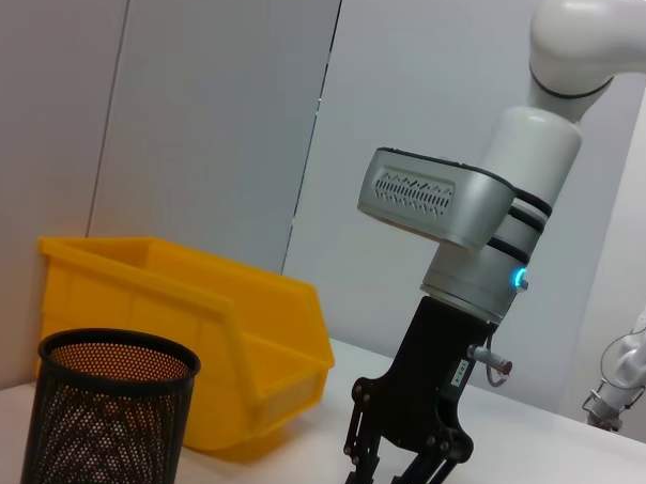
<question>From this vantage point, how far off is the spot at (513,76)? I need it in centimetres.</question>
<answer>Looking through the camera, the spot at (513,76) is about 82.7 centimeters away.</answer>
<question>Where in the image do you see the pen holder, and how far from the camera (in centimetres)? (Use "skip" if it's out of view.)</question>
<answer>(107,423), 31.4 centimeters</answer>
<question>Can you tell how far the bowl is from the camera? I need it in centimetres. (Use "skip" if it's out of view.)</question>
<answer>skip</answer>
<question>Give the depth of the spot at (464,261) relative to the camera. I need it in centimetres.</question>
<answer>The picture puts the spot at (464,261) at a depth of 40.7 centimeters.</answer>
